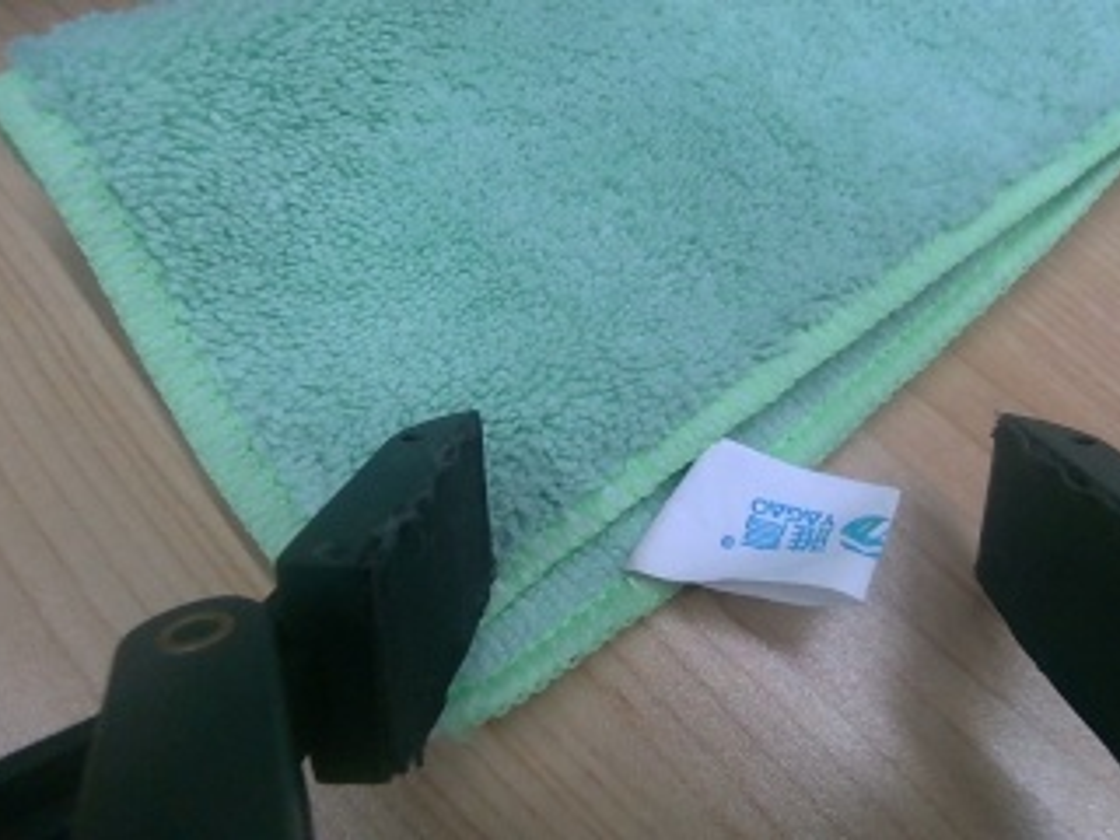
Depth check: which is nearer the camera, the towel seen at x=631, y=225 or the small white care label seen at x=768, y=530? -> small white care label
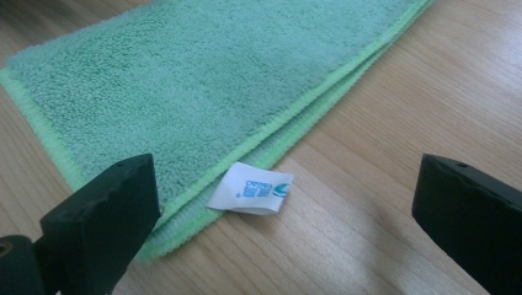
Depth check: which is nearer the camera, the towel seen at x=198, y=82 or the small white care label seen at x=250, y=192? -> small white care label
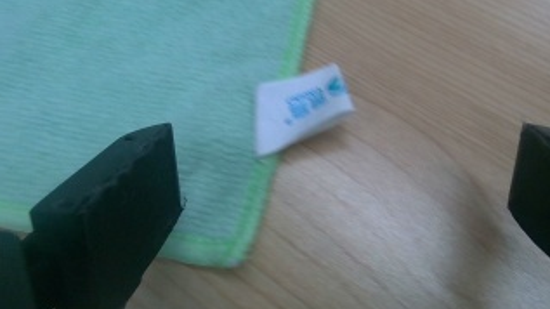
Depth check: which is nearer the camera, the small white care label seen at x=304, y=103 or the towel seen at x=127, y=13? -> small white care label
